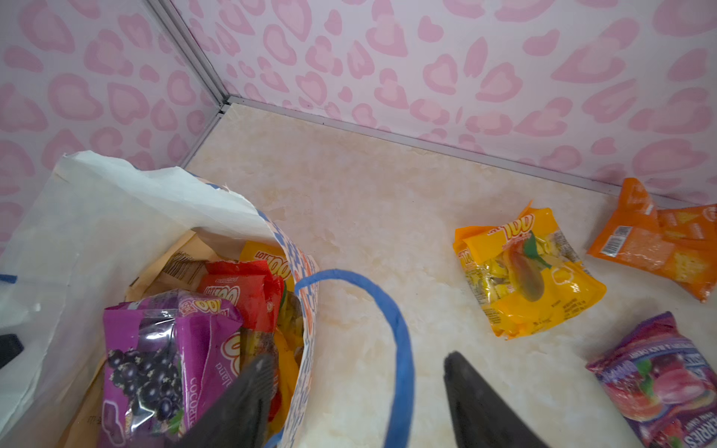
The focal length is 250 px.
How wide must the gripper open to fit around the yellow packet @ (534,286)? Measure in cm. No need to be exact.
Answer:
15 centimetres
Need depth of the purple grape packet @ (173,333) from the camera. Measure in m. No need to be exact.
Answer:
0.22 metres
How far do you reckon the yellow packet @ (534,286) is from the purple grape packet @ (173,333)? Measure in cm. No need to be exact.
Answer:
40 centimetres
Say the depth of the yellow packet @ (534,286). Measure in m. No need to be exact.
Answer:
0.32 metres
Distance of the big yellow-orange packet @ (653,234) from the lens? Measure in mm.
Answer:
341 millimetres
